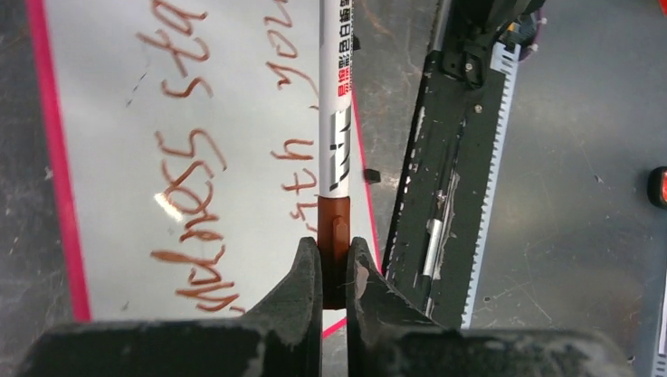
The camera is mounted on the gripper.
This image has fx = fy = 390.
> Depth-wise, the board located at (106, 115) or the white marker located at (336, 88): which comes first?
white marker
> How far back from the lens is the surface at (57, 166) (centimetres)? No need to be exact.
18
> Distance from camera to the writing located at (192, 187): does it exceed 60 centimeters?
no
